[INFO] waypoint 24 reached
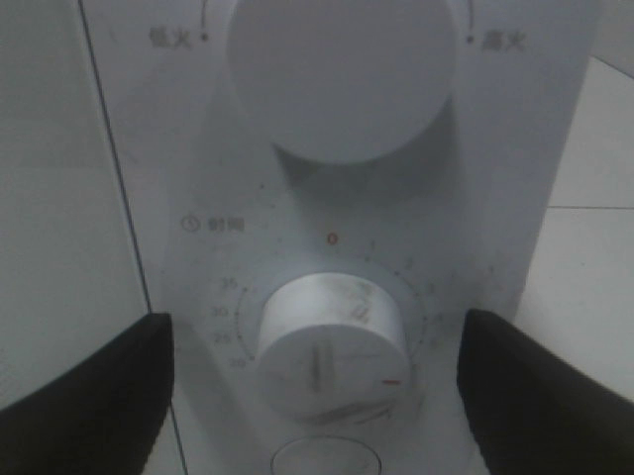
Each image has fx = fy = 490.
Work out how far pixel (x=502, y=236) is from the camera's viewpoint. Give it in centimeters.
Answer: 11.4 centimetres
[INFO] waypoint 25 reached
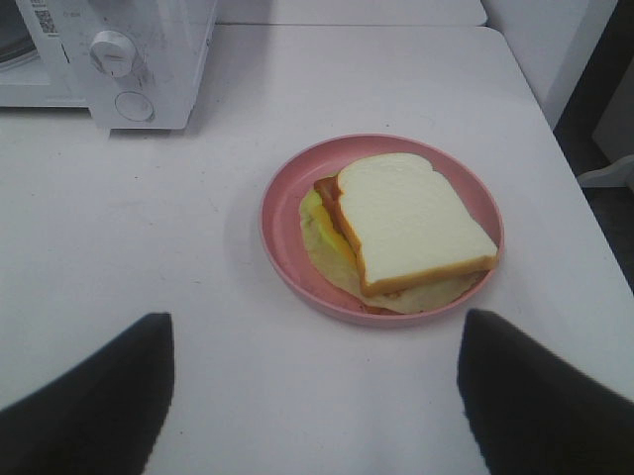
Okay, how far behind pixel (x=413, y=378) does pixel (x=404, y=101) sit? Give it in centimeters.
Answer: 22.2 centimetres
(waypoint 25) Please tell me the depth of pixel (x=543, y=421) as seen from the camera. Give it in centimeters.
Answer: 8.4 centimetres
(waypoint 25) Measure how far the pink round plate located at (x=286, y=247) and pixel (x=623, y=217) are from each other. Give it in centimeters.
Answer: 125.9 centimetres
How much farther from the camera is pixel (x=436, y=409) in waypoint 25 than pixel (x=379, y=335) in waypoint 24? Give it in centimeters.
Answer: 24.2 centimetres
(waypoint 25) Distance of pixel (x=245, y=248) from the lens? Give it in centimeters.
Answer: 44.2 centimetres
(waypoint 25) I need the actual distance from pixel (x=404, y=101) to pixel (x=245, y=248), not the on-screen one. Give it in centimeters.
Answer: 27.8 centimetres
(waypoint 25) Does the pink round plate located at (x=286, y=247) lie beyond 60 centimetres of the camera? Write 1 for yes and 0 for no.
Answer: 0
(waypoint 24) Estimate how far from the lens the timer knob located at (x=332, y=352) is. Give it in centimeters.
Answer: 11.2 centimetres
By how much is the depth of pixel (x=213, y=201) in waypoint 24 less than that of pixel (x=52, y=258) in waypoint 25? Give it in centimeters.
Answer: 32.3 centimetres
